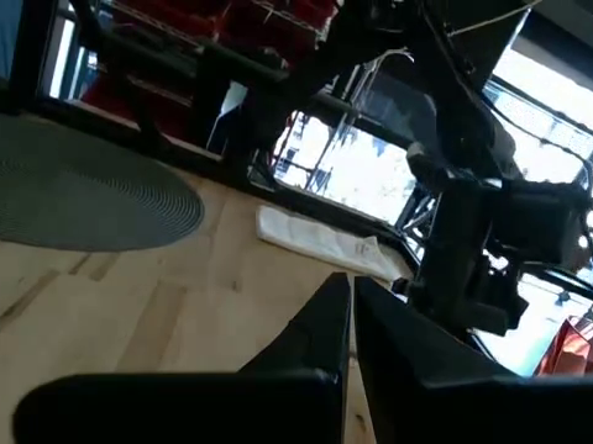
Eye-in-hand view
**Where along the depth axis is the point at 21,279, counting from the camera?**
It's about 0.336 m away.

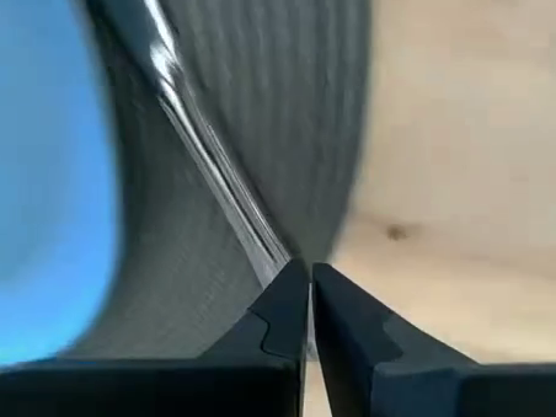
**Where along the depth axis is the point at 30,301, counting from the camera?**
It's about 0.172 m away.

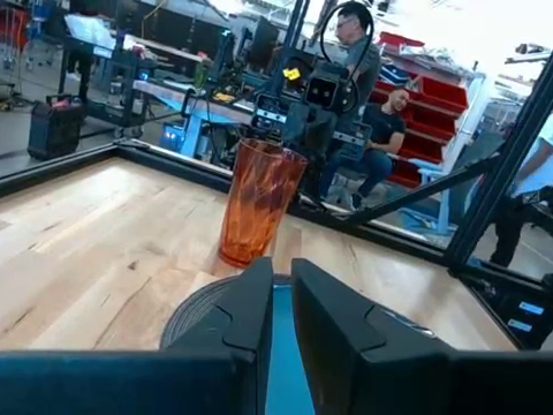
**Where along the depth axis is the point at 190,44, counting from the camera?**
It's about 3.289 m away.

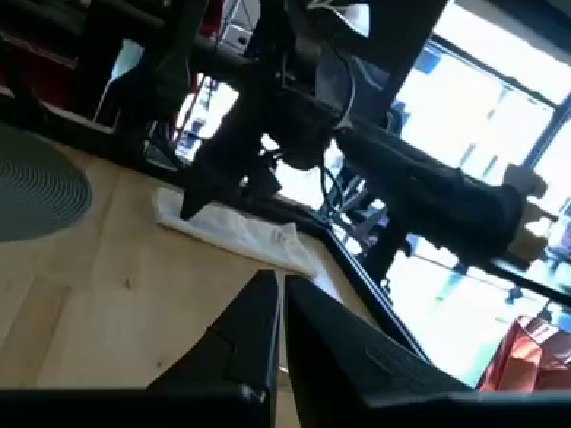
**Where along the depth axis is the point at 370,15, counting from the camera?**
It's about 2.808 m away.

